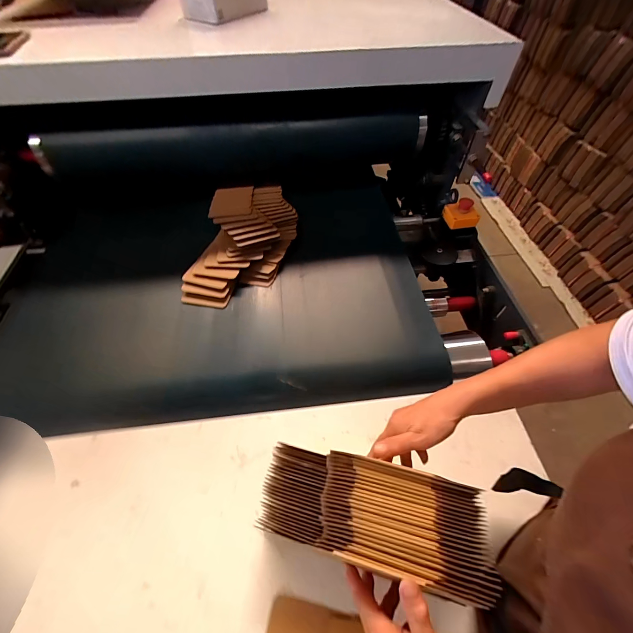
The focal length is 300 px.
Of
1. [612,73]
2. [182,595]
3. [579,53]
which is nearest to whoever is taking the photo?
[182,595]

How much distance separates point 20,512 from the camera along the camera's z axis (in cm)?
49.9

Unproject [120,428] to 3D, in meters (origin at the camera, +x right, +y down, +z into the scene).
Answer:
(-0.380, 0.216, 0.576)

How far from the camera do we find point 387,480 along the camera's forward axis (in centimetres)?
33.8

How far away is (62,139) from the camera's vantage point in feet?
2.60

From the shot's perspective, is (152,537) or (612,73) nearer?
(152,537)

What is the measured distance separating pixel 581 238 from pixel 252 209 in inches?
80.97

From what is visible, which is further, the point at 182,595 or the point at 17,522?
the point at 17,522

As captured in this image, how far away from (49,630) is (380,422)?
56.9 centimetres

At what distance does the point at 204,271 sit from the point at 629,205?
7.070 feet

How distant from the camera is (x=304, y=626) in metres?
0.42

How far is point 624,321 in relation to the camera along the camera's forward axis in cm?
32.1

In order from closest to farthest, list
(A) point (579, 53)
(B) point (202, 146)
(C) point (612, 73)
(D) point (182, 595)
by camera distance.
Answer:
(D) point (182, 595) < (B) point (202, 146) < (C) point (612, 73) < (A) point (579, 53)

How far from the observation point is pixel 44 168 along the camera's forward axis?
80.5 centimetres

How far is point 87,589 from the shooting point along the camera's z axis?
0.44 meters

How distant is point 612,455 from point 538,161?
2636mm

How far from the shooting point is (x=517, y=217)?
2.27 meters

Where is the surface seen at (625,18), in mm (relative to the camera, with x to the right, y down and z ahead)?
(1590, -1533, 1518)

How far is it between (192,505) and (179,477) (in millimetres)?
53

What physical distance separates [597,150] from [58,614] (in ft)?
8.96

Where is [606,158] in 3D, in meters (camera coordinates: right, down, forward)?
(1.641, -0.892, 1.674)

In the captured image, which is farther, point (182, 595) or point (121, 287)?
point (121, 287)

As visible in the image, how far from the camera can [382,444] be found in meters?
0.36
